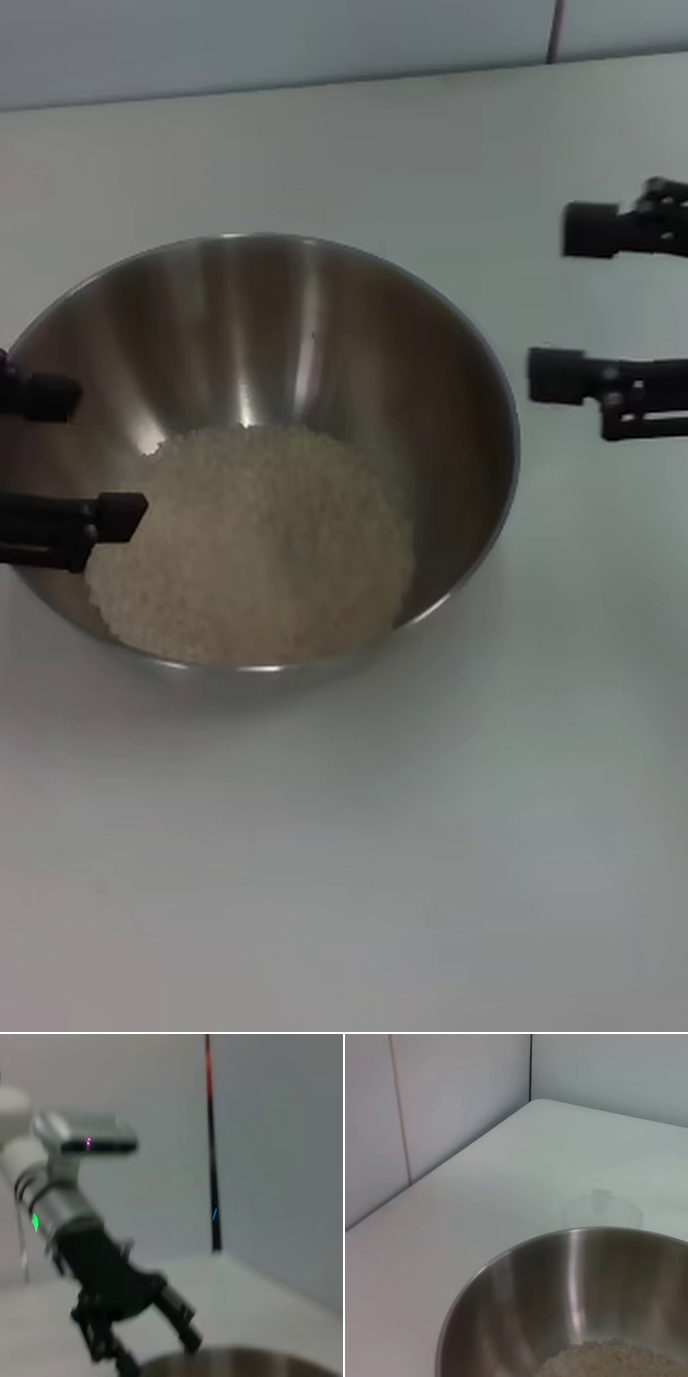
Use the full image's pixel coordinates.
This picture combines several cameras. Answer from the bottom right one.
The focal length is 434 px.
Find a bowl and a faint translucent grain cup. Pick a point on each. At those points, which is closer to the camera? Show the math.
Bowl: pixel (581, 1292), depth ≈ 34.8 cm
Faint translucent grain cup: pixel (602, 1209), depth ≈ 52.2 cm
Comparison: 34.8 < 52.2
Closer: bowl
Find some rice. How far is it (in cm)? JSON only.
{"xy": [617, 1359], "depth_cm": 34.2}
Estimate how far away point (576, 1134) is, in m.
0.694
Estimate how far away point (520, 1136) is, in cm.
67.4
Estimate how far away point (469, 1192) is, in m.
0.532
